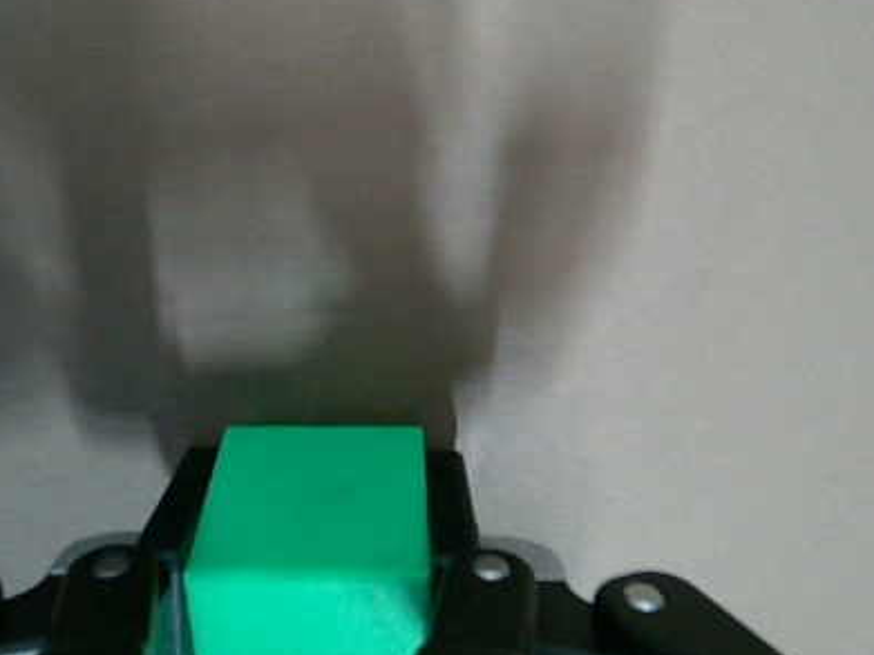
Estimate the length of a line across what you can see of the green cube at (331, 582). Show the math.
True size ~ 3.3 cm
Edge pixels: (188, 582), (430, 582)
Apparent size = 430 - 188 = 242 px
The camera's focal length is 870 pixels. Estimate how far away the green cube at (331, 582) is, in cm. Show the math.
Depth = focal length * true size / apparent size = 870 * 3.3 / 242 = 11.9 cm
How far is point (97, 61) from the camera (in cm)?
12.7
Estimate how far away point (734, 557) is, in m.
0.171
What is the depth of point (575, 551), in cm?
16.8
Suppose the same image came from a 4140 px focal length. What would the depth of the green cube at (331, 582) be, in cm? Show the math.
Depth = focal length * true size / apparent size = 4140 * 3.3 / 242 = 56.5 cm
